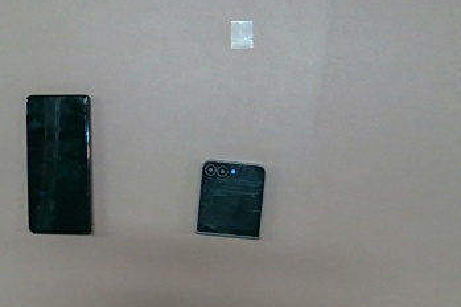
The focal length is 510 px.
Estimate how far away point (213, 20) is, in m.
0.555
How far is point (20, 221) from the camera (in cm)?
59.1
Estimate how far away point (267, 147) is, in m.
0.570
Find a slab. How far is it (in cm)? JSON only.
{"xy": [61, 164], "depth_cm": 57.6}
